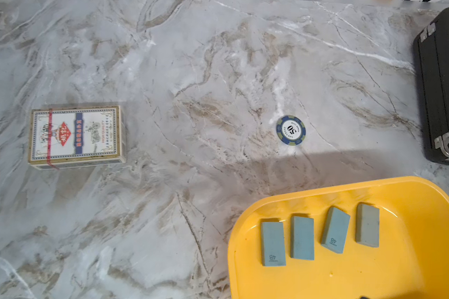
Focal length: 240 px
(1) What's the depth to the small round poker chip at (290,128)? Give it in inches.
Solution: The estimated depth of the small round poker chip at (290,128) from the camera is 12.2 in.
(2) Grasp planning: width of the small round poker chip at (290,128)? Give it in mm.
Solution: To grasp the small round poker chip at (290,128), the gripper must open about 39 mm.
